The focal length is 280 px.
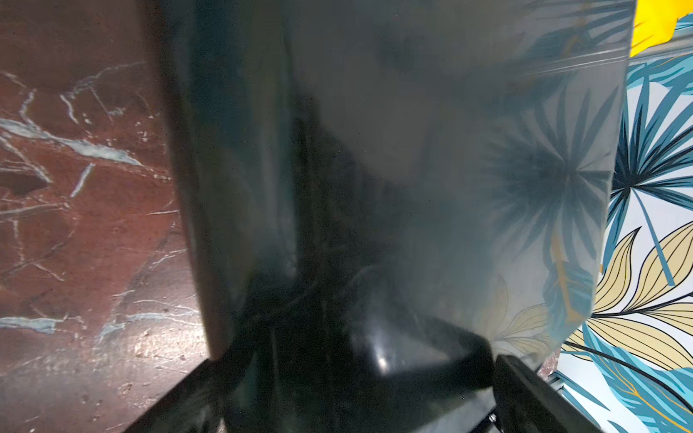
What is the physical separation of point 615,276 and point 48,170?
90.6 centimetres

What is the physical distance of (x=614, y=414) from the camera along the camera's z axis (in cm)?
59.9

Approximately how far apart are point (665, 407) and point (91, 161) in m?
0.95

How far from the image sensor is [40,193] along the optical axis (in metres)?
0.17

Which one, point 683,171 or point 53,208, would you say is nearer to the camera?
point 53,208

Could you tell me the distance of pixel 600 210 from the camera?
14.4cm

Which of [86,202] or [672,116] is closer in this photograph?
[86,202]

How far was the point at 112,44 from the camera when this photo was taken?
170 mm

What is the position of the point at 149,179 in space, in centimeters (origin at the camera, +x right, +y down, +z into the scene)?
(-13.1, -2.3, 19.1)

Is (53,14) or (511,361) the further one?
(53,14)

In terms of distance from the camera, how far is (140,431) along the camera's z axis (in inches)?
2.58

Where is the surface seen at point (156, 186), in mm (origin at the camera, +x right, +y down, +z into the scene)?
(-128, -19, 194)

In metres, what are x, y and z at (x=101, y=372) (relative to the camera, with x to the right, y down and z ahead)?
(-0.165, 0.098, 0.197)

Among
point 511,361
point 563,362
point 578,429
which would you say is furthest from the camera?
point 563,362

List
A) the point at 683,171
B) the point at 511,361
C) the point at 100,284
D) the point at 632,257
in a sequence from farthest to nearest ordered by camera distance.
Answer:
the point at 632,257, the point at 683,171, the point at 100,284, the point at 511,361

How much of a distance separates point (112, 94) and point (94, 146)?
0.103 feet

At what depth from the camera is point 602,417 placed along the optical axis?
2.029ft

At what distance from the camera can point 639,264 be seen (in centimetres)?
57.0

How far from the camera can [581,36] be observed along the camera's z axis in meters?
0.12

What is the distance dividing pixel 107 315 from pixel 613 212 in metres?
0.88

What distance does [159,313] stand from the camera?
0.21 meters

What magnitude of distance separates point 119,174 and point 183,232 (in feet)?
0.17

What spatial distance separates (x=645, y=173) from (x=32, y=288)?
928 millimetres
